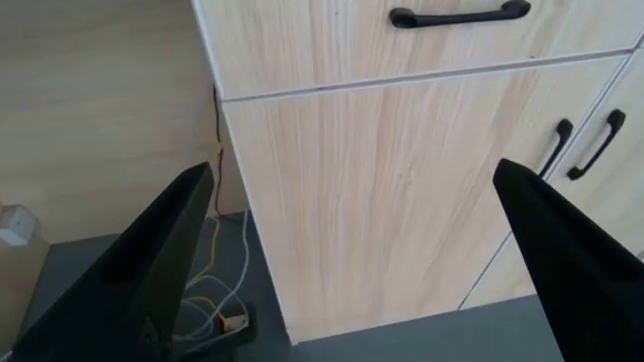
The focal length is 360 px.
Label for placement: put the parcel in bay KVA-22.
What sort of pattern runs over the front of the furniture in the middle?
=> Pale, streaky wood grain
Which object, pixel 414,204 or the cabinet drawers located at 420,54, has more distance to the camera?
=> pixel 414,204
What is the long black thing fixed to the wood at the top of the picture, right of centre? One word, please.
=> Handle
Does pixel 345,38 fall at a range of less than 200 mm from the camera? Yes or no?
=> no
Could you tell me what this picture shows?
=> A pale wood-look cabinet with black handles stands on a dark grey floor, with some cables lying beside it and dark gripper fingers at the edges of the view.
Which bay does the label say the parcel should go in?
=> Bay KVA-22
In this picture, how far from the camera is pixel 516,333 in mm? A rough figure will do.
=> 982 mm
What is the direct line distance between pixel 435,92 and the cabinet drawers located at 420,54 in mm? A rough figure will do.
=> 58 mm
